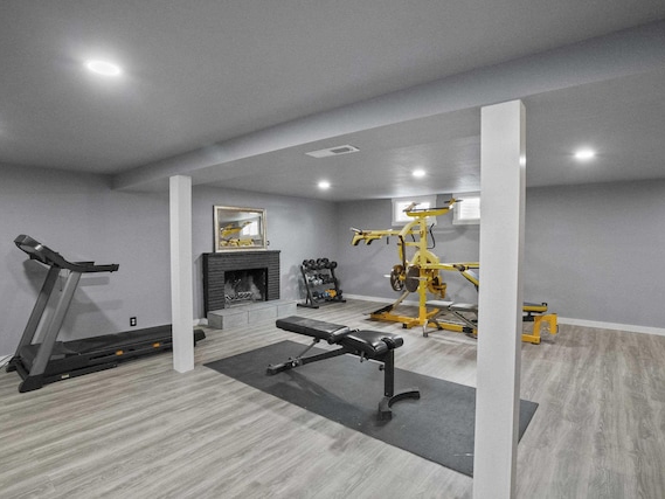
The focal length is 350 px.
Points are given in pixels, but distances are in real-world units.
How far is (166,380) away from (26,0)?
315 cm

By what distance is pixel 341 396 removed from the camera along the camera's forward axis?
310 centimetres

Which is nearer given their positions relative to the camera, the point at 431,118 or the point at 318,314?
the point at 431,118

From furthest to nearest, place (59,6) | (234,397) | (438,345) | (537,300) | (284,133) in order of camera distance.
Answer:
(537,300), (438,345), (234,397), (284,133), (59,6)

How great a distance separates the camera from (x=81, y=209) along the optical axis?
14.8 feet

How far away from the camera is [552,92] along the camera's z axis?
1534 millimetres

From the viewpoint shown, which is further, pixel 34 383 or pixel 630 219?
pixel 630 219

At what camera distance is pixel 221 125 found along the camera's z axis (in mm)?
2664

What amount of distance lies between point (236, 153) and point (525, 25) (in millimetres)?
2281

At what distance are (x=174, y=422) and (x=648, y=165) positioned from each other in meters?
5.49

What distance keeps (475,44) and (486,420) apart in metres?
1.75

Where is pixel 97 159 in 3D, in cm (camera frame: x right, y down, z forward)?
(-249, -96, 378)

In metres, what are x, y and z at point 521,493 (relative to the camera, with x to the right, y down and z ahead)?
(1.03, 1.33, 1.86)

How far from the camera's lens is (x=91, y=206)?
4578 millimetres

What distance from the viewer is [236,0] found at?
1.24 metres

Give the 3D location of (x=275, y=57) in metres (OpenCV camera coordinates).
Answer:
(-0.27, -0.90, 1.65)

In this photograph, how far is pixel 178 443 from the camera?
2.41 metres

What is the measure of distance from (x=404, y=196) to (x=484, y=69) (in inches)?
218

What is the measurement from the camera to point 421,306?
5.46 m

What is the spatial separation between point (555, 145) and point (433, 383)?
2.46 meters

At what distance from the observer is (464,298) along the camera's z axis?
256 inches

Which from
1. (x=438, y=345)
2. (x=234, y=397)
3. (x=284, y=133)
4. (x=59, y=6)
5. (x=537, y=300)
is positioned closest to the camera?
(x=59, y=6)

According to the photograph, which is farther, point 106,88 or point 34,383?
point 34,383
